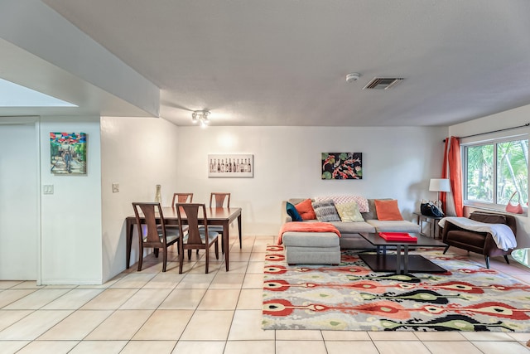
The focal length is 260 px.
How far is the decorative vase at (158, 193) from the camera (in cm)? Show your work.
Edges: (157, 184), (158, 203)
Physical span ≈ 30.3 cm
Apparent span = √((158 - 157)² + (203 - 184)²) = 19 px
Distance from the camera = focal length · physical span / apparent span = 260 · 30.3 / 19 = 414.6 cm
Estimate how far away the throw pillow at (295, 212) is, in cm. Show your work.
Edges: (286, 201), (298, 221)
Physical span ≈ 41.8 cm
Apparent span = √((298 - 286)² + (221 - 201)²) = 23 px
Distance from the camera = focal length · physical span / apparent span = 260 · 41.8 / 23 = 472.5 cm
